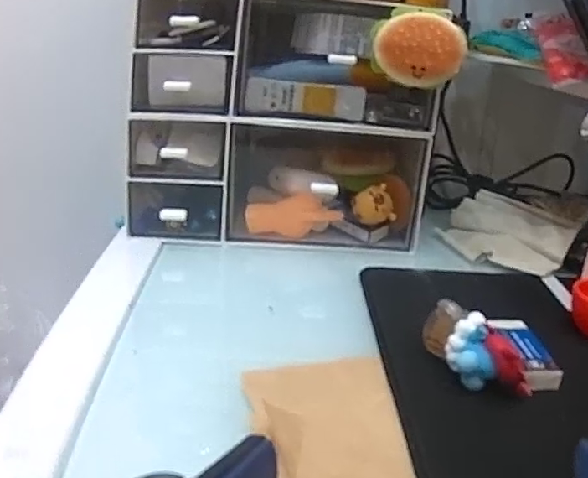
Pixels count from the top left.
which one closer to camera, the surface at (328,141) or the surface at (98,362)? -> The surface at (98,362)
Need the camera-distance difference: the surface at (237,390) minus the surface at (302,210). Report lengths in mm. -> -175 millimetres
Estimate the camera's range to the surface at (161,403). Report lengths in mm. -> 278 millimetres
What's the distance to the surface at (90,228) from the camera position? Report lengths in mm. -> 632 millimetres
